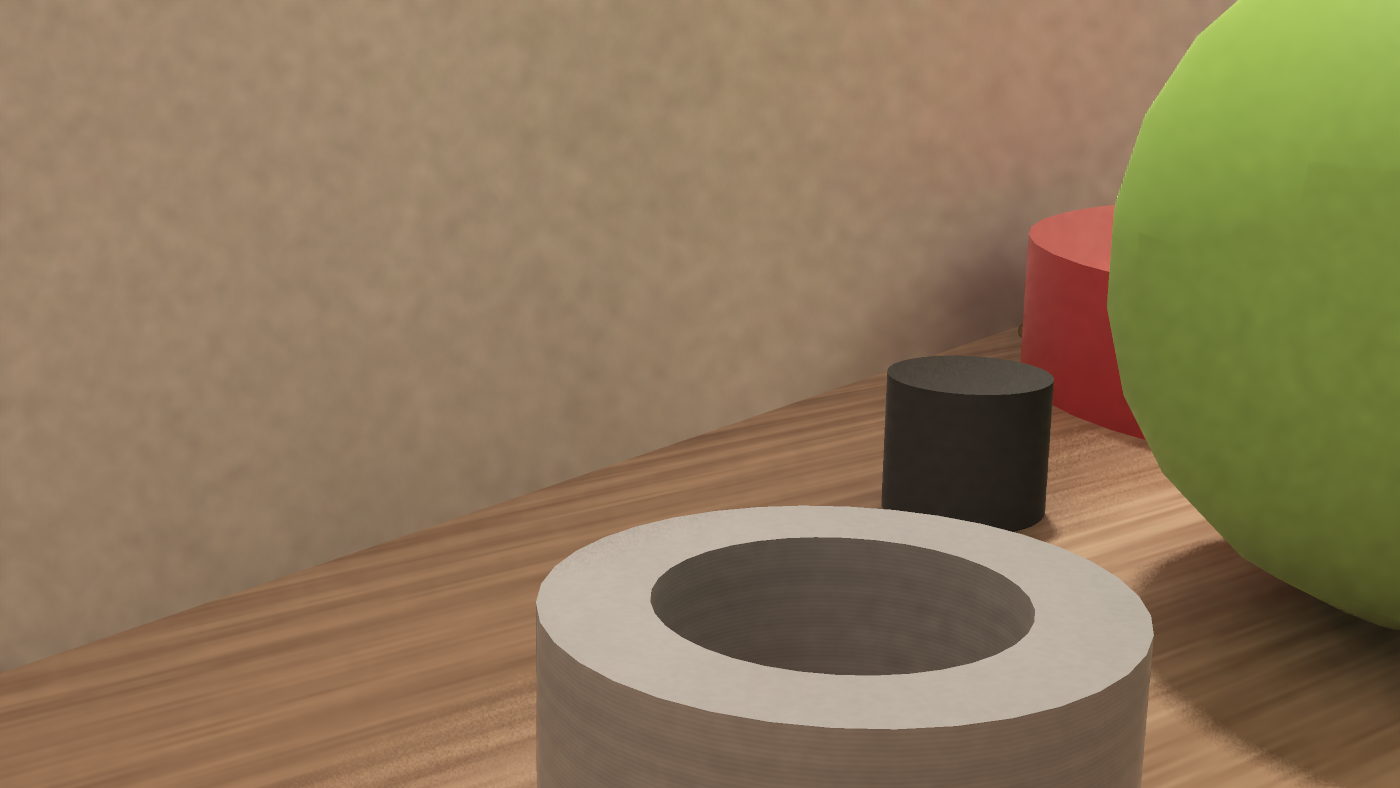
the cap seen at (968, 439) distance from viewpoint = 0.225m
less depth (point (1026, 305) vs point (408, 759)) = Point (408, 759)
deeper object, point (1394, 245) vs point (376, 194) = Point (376, 194)
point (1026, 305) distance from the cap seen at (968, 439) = 0.087m
